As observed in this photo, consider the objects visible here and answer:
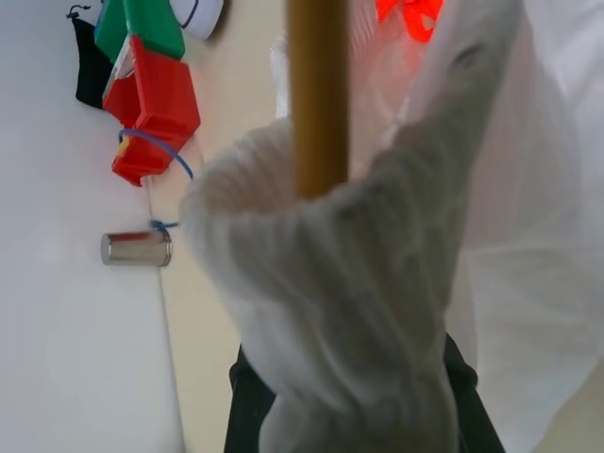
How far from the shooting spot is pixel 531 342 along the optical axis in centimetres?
17.0

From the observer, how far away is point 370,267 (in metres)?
0.067

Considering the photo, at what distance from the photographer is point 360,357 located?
0.202 ft

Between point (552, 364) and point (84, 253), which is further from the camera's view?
point (84, 253)

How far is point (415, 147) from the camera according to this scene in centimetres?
9.7

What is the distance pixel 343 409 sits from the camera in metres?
0.059

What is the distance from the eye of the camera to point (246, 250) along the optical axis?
0.220 ft

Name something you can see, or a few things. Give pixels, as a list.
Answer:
- wire hanger (317, 94)

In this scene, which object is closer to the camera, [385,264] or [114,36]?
[385,264]

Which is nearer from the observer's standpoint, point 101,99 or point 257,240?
point 257,240

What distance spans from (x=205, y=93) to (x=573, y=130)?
423mm

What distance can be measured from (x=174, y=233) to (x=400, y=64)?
1.394 feet

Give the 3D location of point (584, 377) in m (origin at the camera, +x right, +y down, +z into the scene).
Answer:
(0.118, 0.062, 0.154)

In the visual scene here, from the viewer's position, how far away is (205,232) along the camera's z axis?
2.79 inches

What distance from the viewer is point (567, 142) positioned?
15.9 centimetres

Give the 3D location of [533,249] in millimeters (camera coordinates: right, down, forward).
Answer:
(107, 9, 170)

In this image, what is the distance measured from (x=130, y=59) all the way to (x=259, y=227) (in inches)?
20.75

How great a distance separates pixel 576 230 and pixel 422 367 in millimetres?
141
